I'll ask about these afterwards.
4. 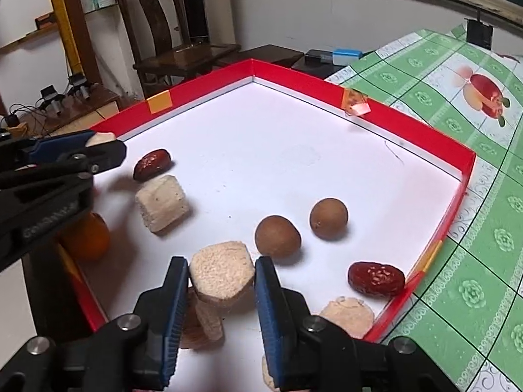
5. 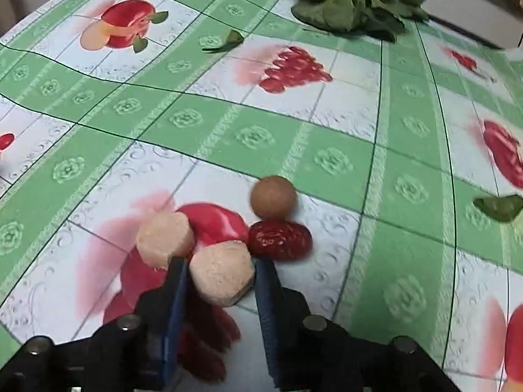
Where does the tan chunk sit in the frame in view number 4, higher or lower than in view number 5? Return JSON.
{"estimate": "higher"}
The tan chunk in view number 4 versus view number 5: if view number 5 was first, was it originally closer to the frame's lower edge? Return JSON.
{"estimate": "yes"}
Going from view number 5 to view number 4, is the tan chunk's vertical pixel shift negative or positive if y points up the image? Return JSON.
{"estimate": "positive"}
